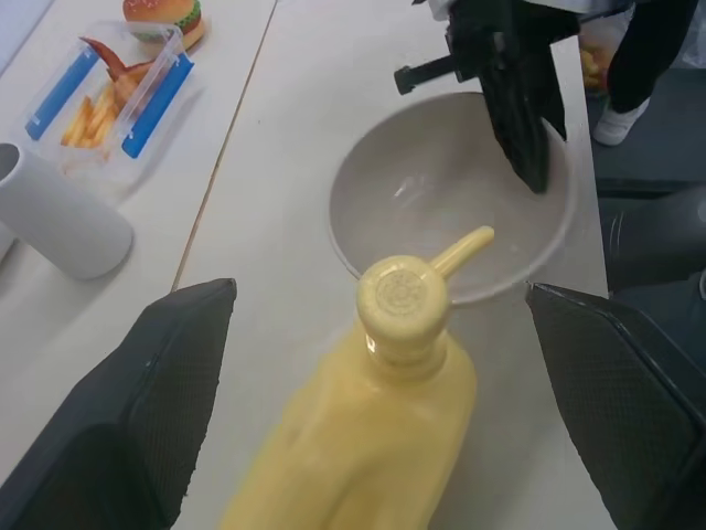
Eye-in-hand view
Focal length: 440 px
Prompt: So how far away from us is the spot at <239, 97> in this picture?
Response: 50 centimeters

Prompt: Depth reading at the spot at <510, 118>?
Response: 23 centimeters

Prompt: Does the spot at <135, 326> lie farther from the camera than the spot at <539, 188>? Answer yes or no.
Response: no

